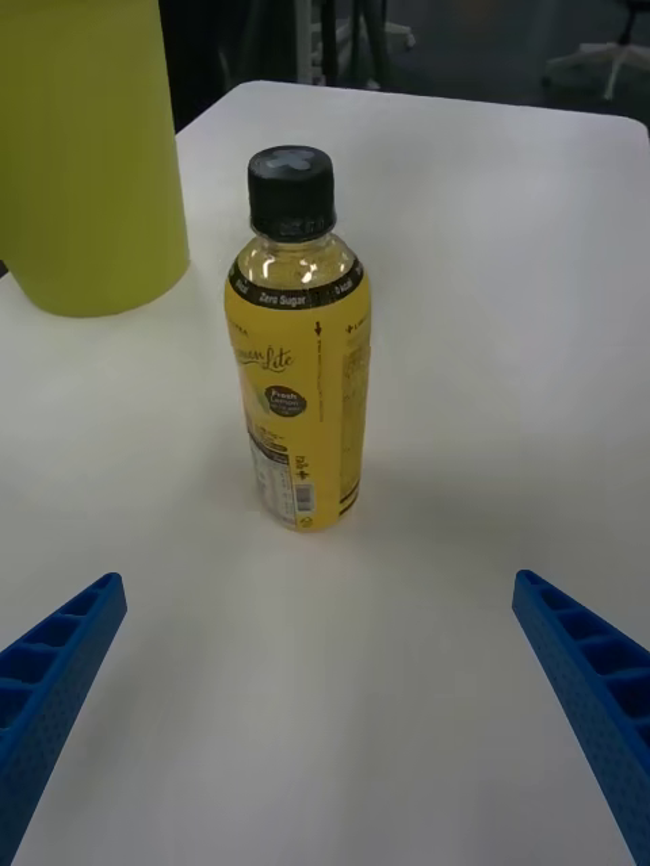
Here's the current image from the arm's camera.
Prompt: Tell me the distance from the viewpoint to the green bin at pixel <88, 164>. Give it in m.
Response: 0.365 m

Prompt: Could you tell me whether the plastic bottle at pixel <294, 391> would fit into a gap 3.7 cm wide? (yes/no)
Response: No

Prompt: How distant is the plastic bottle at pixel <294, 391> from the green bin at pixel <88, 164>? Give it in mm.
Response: 265 mm

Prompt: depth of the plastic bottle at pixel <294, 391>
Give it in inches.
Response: 8.9 in

